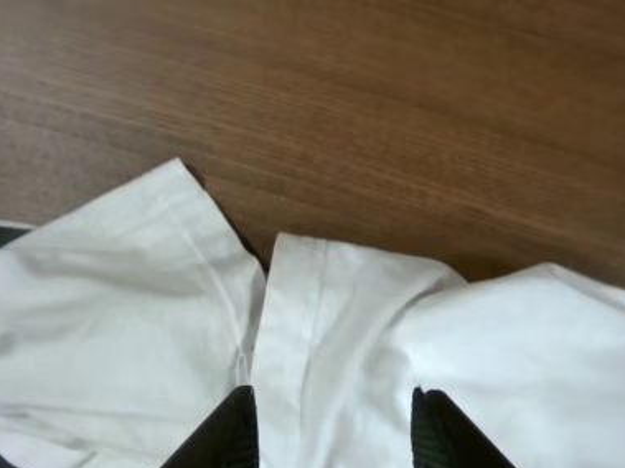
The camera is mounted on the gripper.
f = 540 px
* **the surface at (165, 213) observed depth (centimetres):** 27.5
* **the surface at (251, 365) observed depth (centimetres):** 23.6
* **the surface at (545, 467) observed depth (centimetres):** 23.1
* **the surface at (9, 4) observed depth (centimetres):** 29.5
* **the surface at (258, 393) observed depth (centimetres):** 23.1
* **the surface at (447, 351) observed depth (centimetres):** 23.9
